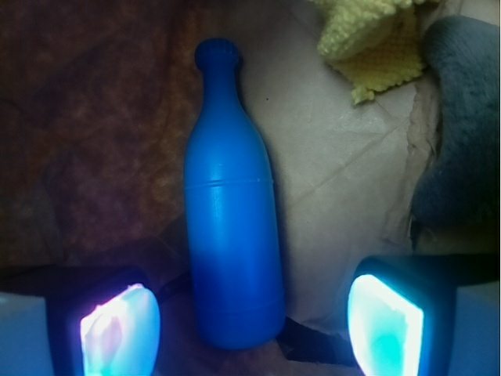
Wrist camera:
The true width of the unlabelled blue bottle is 0.032 m.
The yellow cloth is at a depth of 0.067 m.
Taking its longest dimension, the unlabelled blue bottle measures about 0.111 m.
